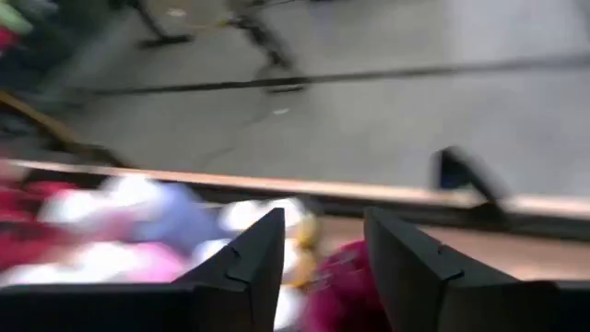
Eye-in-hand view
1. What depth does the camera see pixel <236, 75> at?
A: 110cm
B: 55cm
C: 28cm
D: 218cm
D: 218cm
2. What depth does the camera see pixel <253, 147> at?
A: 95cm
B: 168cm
B: 168cm
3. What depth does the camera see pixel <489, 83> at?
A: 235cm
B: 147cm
B: 147cm
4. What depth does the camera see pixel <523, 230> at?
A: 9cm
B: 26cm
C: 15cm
B: 26cm
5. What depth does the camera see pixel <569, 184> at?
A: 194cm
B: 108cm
B: 108cm
